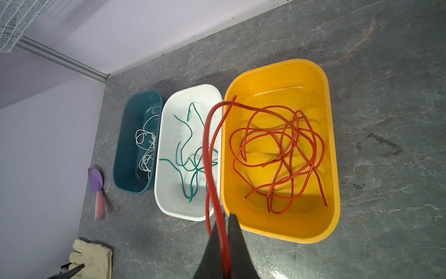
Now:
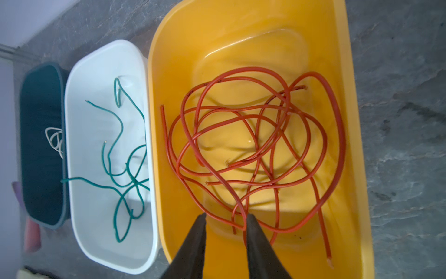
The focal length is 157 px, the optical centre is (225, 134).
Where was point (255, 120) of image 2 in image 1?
[279, 135]
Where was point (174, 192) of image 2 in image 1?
[229, 172]
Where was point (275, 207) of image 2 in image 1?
[290, 189]
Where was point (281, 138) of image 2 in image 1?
[295, 147]
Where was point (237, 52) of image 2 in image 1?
[272, 96]
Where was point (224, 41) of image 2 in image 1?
[265, 89]
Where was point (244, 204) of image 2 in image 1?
[270, 188]
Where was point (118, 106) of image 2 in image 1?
[187, 120]
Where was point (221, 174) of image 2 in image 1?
[256, 168]
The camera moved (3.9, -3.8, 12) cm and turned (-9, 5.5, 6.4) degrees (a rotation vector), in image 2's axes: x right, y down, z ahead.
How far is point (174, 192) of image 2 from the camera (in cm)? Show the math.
Match in image 1: (229, 172)
Lens distortion: small
Corrected for the turn = (229, 172) rotated by (9, -5.5, -6.4) degrees = (217, 147)
Disparity in y = 147 - 192 = -45 px
Pixels from centre = 147 - 134 = 13 px
Depth = (focal length × move down - pixels from centre × move ahead) / disparity = (157 × (-3.8) - 13 × 12) / (-45) = (-596.6 - 156) / (-45) = -752.6 / (-45) = 16.7 cm
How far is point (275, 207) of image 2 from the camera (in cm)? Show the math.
Match in image 1: (290, 189)
Lens distortion: small
Corrected for the turn = (290, 189) rotated by (9, -5.5, -6.4) degrees = (275, 155)
Disparity in y = 155 - 207 = -52 px
Pixels from centre = 155 - 134 = 21 px
Depth = (focal length × move down - pixels from centre × move ahead) / disparity = (157 × (-3.8) - 21 × 12) / (-52) = (-596.6 - 252) / (-52) = -848.6 / (-52) = 16.3 cm
